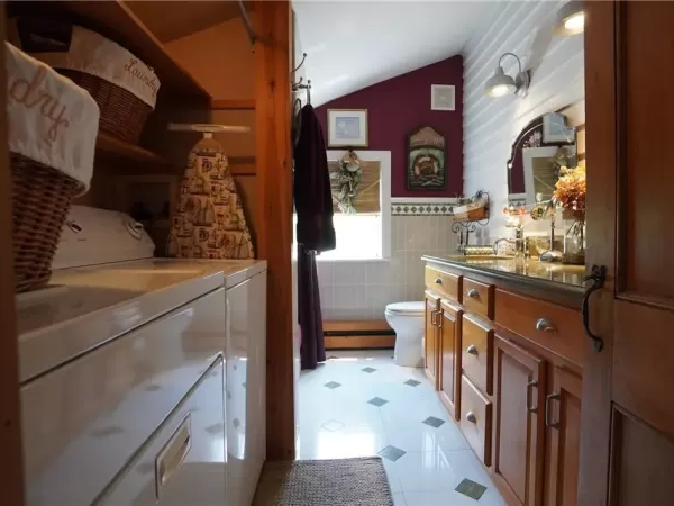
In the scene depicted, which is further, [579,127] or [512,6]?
[512,6]

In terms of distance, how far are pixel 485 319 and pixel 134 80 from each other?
60.4 inches

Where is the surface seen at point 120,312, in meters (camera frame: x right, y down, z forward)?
(-0.29, 0.08, 0.54)

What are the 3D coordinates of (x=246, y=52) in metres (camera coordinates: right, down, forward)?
(-0.40, -0.89, 1.74)

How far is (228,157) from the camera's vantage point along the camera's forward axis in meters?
1.74

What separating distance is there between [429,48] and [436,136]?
0.77 metres

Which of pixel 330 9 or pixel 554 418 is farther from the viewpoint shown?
pixel 330 9

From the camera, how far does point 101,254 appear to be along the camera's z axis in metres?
1.28

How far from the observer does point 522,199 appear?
2476 mm

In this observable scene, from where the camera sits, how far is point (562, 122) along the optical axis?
78.7 inches

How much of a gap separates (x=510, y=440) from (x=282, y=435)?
3.20 feet

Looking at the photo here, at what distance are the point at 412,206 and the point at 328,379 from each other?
1839mm

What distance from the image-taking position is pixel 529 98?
2381 millimetres

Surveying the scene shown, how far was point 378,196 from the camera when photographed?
151 inches

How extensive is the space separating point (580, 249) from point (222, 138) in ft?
5.34

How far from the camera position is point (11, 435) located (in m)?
0.28

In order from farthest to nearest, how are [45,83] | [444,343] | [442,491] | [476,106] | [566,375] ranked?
1. [476,106]
2. [444,343]
3. [442,491]
4. [566,375]
5. [45,83]

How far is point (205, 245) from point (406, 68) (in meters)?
2.90

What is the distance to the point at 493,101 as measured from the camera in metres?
2.97

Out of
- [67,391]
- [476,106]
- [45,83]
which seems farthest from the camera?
[476,106]

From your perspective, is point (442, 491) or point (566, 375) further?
point (442, 491)

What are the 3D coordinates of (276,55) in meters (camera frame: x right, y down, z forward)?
(-0.26, -0.85, 1.69)

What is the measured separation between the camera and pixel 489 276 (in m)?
1.55
